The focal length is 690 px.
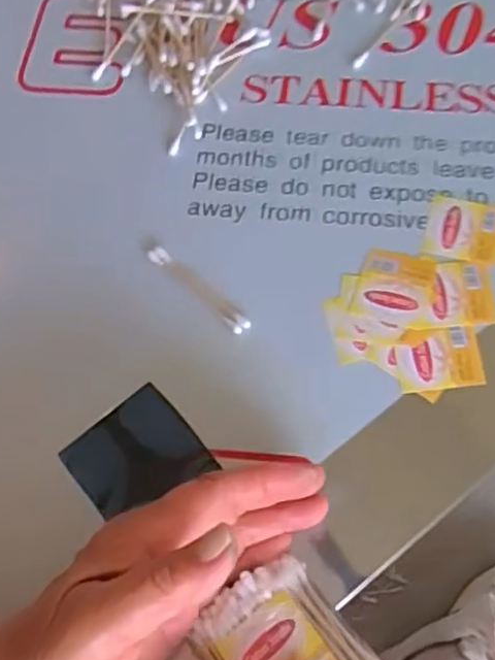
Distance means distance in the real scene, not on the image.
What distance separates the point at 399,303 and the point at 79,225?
222 millimetres

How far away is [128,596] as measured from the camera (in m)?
0.236

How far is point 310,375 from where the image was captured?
0.375 m

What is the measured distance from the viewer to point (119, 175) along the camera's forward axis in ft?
1.479

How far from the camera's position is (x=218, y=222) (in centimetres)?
40.5

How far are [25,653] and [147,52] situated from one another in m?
0.367

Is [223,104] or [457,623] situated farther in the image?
[457,623]

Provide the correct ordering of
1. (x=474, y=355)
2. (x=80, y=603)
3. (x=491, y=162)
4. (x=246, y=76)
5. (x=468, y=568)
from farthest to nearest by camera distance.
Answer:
1. (x=468, y=568)
2. (x=246, y=76)
3. (x=491, y=162)
4. (x=474, y=355)
5. (x=80, y=603)

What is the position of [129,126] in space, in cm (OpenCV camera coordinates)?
(-7.5, -13.0, 44.8)

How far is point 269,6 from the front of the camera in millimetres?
469

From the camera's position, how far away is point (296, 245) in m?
0.399

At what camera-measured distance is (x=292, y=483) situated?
11.51 inches

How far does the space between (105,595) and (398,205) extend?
26.7cm

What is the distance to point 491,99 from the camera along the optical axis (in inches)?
16.63

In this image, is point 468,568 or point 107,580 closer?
point 107,580

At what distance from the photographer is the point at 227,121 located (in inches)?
17.07

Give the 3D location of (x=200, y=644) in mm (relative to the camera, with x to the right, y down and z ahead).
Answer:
(-20, 138, 298)

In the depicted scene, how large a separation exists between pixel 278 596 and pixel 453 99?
12.29 inches

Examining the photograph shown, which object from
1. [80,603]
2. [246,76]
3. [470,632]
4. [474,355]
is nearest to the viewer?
[80,603]

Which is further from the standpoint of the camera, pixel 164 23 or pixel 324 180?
pixel 164 23

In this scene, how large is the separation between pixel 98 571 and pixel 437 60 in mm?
367

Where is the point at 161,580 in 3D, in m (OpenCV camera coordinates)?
(-0.030, 0.087, 0.238)

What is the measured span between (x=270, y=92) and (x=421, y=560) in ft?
1.691
